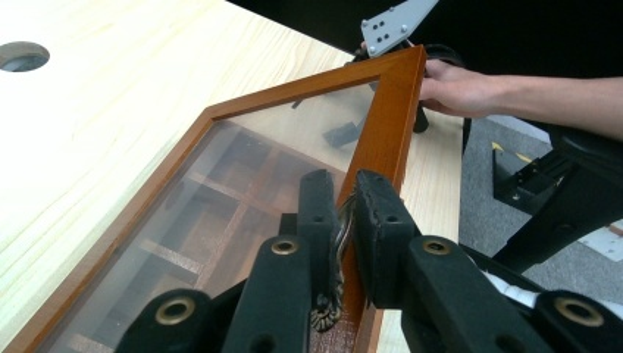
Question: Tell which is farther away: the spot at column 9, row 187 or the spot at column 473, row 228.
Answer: The spot at column 473, row 228

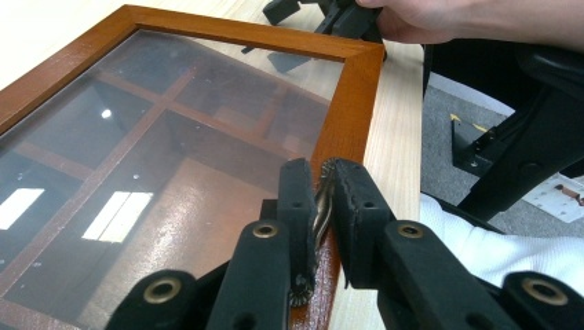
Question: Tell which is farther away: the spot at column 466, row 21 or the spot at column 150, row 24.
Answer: The spot at column 466, row 21

